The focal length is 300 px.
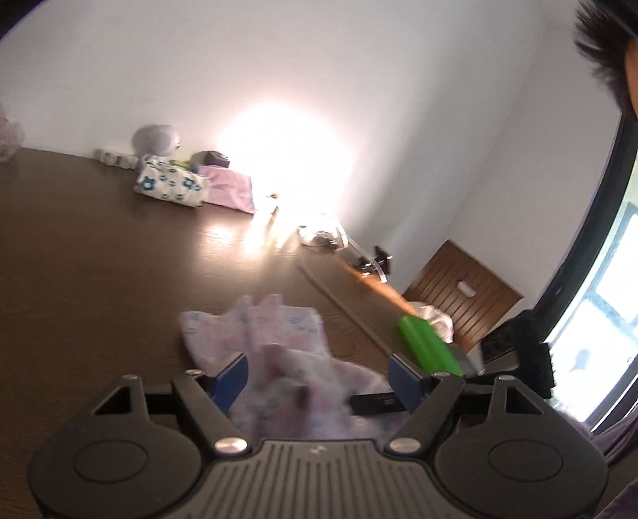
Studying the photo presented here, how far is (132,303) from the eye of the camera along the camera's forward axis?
0.866ft

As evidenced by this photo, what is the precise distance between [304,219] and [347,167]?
28.5 centimetres

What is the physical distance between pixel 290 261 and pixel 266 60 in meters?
0.583

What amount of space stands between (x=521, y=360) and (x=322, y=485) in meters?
0.246

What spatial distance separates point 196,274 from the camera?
373 mm

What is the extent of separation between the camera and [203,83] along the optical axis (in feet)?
2.006

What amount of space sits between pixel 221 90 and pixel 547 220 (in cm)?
140.1

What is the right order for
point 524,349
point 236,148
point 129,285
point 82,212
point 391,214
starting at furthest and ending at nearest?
point 391,214
point 236,148
point 82,212
point 129,285
point 524,349

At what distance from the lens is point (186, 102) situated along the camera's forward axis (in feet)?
2.039

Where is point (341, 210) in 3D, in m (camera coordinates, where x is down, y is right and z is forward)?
(-0.293, 0.070, 1.089)

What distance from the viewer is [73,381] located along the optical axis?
0.524 feet

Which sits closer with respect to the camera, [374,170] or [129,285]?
[129,285]

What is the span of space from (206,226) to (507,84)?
159.6cm

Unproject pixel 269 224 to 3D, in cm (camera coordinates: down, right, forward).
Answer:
(-16.0, -13.0, 72.4)

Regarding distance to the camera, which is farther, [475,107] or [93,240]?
[475,107]

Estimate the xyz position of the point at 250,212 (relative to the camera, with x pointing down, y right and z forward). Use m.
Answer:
(-0.195, -0.182, 0.731)

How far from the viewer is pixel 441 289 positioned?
1131 mm

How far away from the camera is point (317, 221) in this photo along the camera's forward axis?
888 mm

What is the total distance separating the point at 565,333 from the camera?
51.42 inches

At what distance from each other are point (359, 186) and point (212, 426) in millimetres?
1087

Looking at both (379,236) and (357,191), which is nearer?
(357,191)

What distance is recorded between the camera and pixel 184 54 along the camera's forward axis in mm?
534

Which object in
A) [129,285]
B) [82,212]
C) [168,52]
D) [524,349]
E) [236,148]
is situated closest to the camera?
[524,349]
